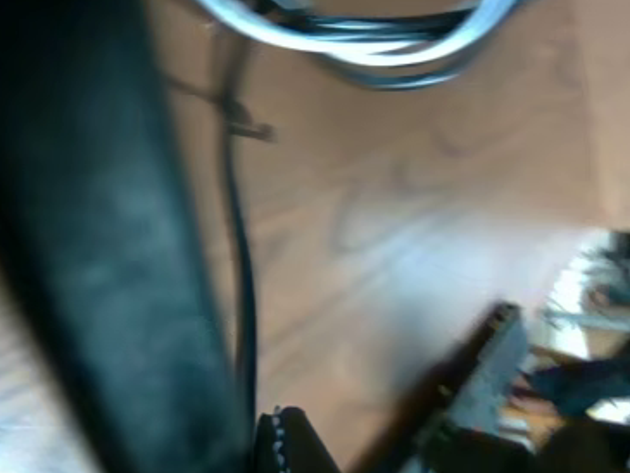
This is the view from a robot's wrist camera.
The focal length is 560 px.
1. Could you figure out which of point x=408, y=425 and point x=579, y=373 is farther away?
Point x=579, y=373 is further.
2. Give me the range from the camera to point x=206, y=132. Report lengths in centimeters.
Roughly 32.6 cm from the viewpoint.
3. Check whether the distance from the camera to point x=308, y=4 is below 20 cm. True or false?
false
